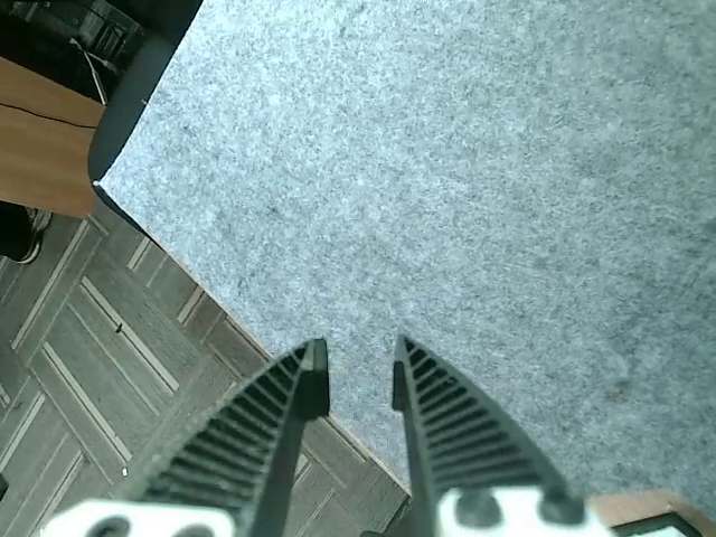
[request] Along the camera's optical axis, how much farther is the surface at (x=310, y=517) than the surface at (x=275, y=107), in cm? Number only.
[reply] 69.3
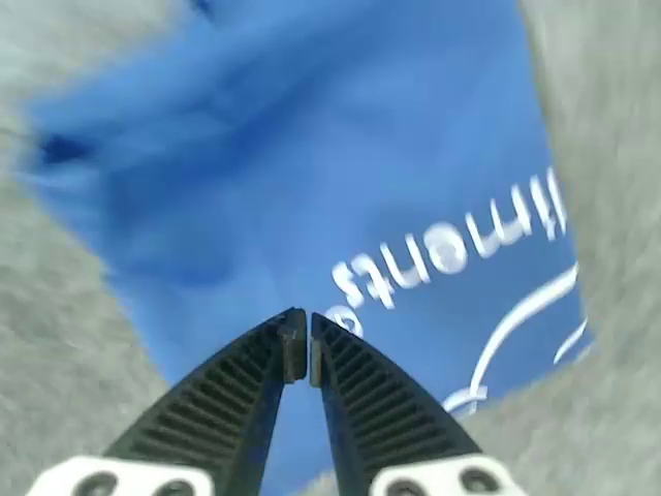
[request] Along the camera's optical axis, how much farther is the surface at (x=576, y=374) than the surface at (x=448, y=147), in cm? Number only.
[reply] 4.0
